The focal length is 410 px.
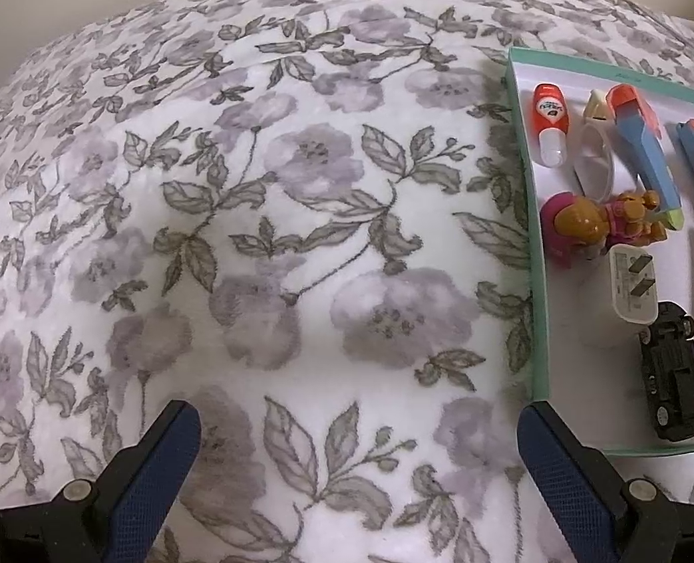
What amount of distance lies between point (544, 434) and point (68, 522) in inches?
4.35

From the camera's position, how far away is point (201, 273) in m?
0.25

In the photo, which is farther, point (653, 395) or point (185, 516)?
point (185, 516)

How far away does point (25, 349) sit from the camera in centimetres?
24.3

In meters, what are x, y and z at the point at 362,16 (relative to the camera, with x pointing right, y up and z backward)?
(0.015, 0.269, -0.352)

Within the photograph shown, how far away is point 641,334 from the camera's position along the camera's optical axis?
0.18 meters

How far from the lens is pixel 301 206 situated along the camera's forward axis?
0.26 metres

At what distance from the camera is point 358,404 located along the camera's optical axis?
20.2 centimetres

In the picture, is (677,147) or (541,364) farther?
(677,147)

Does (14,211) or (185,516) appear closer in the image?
(185,516)

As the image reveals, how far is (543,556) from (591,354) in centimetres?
11.1

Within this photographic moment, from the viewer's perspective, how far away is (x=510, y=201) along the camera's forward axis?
0.24 m

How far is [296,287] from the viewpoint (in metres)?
0.24

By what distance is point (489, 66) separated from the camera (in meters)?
0.31

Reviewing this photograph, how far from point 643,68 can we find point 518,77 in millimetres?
168

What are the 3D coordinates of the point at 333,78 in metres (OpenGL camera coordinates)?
(-0.013, 0.174, -0.319)

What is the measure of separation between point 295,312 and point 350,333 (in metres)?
0.03

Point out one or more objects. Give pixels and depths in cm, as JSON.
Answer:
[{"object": "orange tube", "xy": [549, 117], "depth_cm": 24.5}, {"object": "black toy car", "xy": [673, 380], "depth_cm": 15.4}, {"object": "floral blanket", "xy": [238, 233], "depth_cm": 25.8}]
